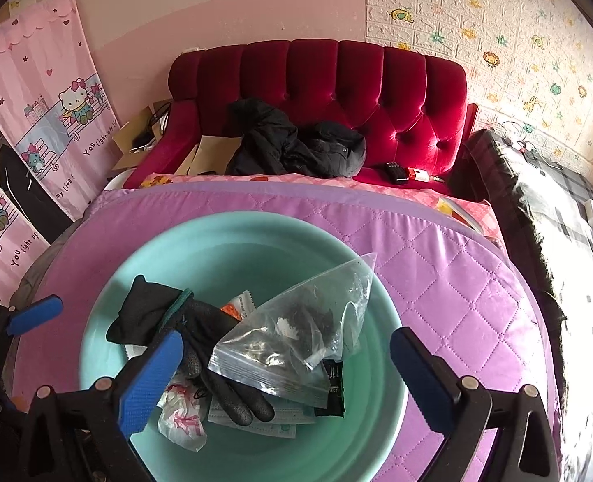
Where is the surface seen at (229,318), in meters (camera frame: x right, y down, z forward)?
(-0.051, 0.059, 0.182)

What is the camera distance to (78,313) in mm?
261

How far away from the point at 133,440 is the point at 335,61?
3.555 feet

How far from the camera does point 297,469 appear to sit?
0.14 meters

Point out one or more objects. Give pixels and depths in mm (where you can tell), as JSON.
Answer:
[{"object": "black jacket", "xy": [293, 144], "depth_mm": 820}, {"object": "tufted red velvet sofa", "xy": [358, 90], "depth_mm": 803}, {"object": "quilted purple bed cover", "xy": [436, 283], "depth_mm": 268}, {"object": "dark plaid blanket", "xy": [540, 200]}]

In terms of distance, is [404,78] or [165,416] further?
[404,78]

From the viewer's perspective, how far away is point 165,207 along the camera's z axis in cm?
37.1

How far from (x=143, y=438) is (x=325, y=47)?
3.653 feet

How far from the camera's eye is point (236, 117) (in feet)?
2.86

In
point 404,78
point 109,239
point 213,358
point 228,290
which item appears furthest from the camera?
point 404,78

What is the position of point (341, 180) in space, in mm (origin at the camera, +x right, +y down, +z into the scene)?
(77, -104, 419)

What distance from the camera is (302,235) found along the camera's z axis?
0.21 meters

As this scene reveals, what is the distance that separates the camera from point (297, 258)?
223 mm

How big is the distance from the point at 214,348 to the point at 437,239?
0.30 metres

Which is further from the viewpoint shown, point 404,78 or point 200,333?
point 404,78

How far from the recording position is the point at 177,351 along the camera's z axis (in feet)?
0.33

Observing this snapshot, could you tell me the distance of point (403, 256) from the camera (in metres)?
0.29

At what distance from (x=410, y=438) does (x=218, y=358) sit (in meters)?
0.20
